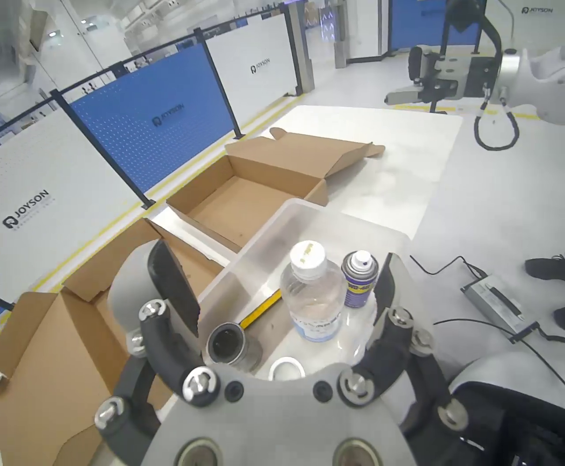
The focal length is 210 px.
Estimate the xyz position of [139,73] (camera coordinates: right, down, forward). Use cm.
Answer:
(-126.9, -154.2, 182.1)

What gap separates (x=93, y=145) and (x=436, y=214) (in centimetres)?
274.1

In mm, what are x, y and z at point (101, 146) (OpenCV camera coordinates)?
(-1599, -867, 1819)

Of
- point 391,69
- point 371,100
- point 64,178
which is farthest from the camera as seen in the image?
point 391,69

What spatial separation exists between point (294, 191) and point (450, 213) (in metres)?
1.231

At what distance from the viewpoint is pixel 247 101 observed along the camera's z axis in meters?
2.827

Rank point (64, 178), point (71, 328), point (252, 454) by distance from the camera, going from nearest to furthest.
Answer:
point (252, 454), point (71, 328), point (64, 178)

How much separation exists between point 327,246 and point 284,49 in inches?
147.98

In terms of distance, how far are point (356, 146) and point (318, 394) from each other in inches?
25.00

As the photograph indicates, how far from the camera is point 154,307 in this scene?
8.6cm

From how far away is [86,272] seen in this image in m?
0.417

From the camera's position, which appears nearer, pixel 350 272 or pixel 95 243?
pixel 350 272

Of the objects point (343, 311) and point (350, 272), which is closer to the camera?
point (350, 272)

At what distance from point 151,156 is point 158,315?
264.0cm

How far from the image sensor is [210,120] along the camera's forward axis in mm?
2537

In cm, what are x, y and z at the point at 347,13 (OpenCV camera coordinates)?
(116.0, -385.0, 328.0)

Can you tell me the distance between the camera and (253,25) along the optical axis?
2440mm

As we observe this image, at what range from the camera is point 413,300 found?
0.092 meters

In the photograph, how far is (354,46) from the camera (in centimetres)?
365.6

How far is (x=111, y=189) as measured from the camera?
201.2cm

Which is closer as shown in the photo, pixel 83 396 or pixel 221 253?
pixel 83 396

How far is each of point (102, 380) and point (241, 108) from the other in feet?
10.592

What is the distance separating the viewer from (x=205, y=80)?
2.286 metres
